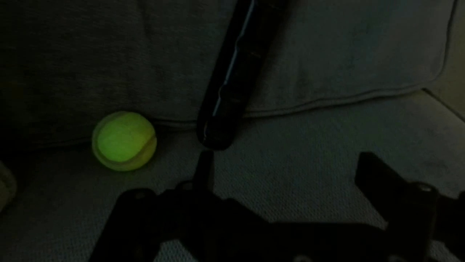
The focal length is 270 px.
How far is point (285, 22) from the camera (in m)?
0.28
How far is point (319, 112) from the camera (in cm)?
34.0
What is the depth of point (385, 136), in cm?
30.3
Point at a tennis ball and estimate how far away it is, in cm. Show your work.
Location: (123, 135)
Edges: (124, 111), (124, 170)
Apparent size = 170 - 111 = 59 px
Actual size ≈ 6.0 cm
Distance from the camera = focal length × actual size / apparent size = 270 × 6.0 / 59 = 27.5 cm
